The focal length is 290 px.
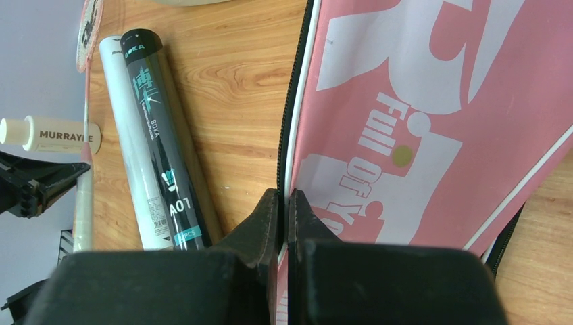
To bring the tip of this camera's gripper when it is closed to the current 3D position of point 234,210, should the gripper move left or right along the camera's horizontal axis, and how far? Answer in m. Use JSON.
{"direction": "left", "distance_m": 0.061}

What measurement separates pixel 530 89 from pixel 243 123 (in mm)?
300

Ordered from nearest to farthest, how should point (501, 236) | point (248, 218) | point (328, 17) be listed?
point (248, 218) → point (328, 17) → point (501, 236)

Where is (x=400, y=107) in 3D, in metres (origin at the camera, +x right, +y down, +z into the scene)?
(0.064, -0.029, 0.159)

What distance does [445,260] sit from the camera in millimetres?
33

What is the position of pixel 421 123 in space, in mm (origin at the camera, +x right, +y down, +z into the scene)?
(80, -22, 166)

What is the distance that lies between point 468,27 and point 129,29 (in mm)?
631

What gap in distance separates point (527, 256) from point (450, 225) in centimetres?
8.4

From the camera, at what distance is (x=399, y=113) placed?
160 millimetres

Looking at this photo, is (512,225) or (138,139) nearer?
(512,225)

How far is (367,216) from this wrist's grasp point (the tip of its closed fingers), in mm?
61

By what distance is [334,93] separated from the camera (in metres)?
0.139

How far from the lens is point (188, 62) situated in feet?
1.538

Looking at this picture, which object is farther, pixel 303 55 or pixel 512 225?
pixel 512 225

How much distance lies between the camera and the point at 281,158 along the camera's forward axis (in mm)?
131

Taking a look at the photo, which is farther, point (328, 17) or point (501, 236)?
point (501, 236)

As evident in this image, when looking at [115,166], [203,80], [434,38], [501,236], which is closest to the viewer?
[434,38]

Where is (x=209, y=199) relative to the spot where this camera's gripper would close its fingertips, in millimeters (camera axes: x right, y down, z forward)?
(-97, 35, 250)

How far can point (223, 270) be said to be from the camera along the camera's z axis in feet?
0.110

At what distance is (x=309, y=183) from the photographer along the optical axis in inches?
5.71

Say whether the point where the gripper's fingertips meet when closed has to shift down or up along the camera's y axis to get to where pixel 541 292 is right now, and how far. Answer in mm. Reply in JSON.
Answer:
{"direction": "down", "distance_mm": 79}

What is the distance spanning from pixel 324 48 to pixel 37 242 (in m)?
0.884

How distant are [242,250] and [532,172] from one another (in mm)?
204

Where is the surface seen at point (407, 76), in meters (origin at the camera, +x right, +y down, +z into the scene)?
(0.066, -0.045, 0.155)

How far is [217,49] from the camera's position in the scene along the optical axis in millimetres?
430

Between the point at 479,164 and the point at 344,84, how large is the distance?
10.9 centimetres

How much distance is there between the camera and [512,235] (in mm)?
223
